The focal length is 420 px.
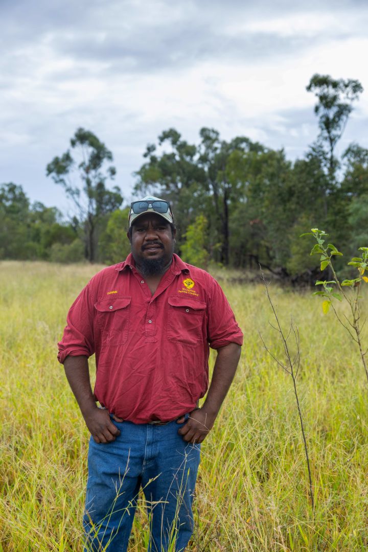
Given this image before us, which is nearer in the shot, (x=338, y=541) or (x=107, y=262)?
(x=338, y=541)

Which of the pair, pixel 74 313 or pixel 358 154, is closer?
pixel 74 313

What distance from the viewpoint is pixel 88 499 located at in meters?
2.07

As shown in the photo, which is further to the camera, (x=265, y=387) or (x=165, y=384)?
(x=265, y=387)

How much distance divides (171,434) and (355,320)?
1.36 metres

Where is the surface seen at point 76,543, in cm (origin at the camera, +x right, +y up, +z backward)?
(-62, -155, -243)

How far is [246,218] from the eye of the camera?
34.1 metres

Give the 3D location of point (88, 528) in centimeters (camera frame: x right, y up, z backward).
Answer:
(-48, -126, -209)

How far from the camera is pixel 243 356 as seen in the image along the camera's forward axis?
5.15 m

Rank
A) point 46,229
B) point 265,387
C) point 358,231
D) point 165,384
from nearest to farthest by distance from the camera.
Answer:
point 165,384 < point 265,387 < point 358,231 < point 46,229

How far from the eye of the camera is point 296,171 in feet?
51.3

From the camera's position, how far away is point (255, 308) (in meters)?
7.91

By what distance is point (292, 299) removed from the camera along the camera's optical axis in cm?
1018

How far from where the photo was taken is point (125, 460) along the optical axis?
2.03 metres

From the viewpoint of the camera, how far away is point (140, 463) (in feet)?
6.75

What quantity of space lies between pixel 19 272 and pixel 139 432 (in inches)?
724

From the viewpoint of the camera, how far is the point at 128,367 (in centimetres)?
204

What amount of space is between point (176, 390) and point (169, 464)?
1.21ft

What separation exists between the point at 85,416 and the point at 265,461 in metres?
1.53

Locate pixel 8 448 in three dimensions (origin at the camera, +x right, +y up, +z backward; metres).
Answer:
(-1.33, -1.31, -3.18)

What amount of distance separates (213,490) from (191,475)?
0.68m

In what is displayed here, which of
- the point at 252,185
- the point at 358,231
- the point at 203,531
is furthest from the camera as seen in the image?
the point at 252,185

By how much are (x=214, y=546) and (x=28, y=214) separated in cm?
6913
